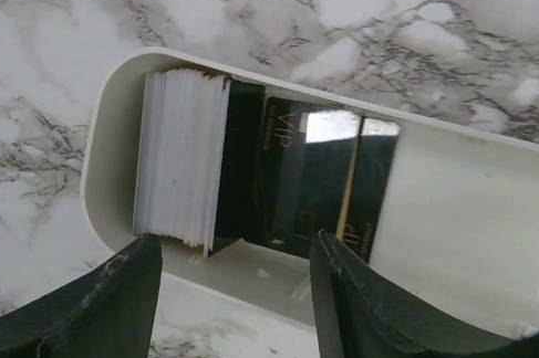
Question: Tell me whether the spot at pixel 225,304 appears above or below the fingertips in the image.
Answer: Below.

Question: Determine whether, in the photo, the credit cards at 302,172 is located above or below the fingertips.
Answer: Above.

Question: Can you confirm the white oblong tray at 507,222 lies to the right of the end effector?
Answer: Yep.

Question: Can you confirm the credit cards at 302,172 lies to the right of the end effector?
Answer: Yep.

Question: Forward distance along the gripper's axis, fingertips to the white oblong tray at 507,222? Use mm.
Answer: 61

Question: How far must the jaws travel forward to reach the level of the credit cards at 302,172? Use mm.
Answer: 96

